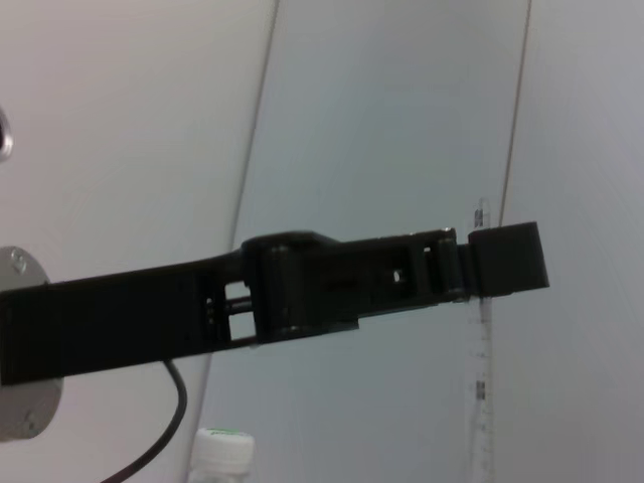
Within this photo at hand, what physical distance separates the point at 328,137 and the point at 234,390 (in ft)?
1.091

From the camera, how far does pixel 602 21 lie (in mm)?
531

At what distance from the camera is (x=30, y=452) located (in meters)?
0.680

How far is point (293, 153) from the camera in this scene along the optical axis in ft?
2.589

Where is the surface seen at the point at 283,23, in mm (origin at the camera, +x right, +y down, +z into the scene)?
(-65, -314, 876)

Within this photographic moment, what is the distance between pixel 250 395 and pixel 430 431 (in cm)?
26.2

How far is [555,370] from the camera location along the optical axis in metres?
0.477

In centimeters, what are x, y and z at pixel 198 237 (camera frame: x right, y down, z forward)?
(-17.2, -0.7, 80.7)

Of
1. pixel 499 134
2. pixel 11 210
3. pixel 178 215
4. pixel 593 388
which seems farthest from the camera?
pixel 178 215

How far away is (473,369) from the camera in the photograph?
0.528 m

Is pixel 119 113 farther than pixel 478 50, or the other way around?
pixel 119 113

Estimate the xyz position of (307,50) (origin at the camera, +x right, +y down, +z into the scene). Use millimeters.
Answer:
(-29, -258, 819)

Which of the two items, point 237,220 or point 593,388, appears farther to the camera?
point 237,220

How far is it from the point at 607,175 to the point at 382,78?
29.8cm

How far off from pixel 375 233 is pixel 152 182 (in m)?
0.304

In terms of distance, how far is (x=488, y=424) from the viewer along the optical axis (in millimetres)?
504

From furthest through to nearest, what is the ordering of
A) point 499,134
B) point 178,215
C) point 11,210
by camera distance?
point 178,215 > point 11,210 > point 499,134

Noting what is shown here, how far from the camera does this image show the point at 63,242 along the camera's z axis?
0.701 m

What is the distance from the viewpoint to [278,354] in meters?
0.710

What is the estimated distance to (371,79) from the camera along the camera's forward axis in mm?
718

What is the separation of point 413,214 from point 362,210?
0.232ft

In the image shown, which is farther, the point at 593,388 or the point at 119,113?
the point at 119,113

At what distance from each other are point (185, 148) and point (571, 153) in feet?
1.586
